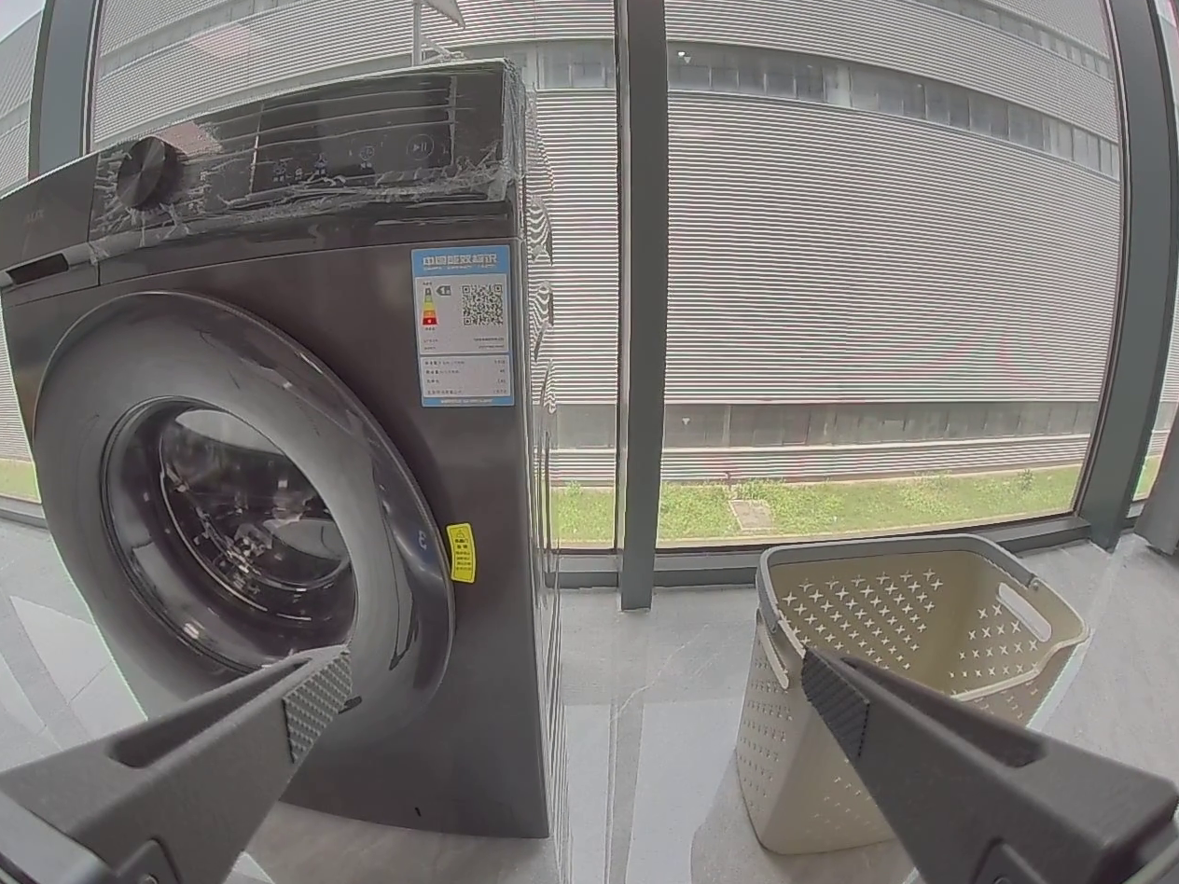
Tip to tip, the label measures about 0.11 m.
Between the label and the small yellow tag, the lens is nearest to the label.
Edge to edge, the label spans 0.07 m.
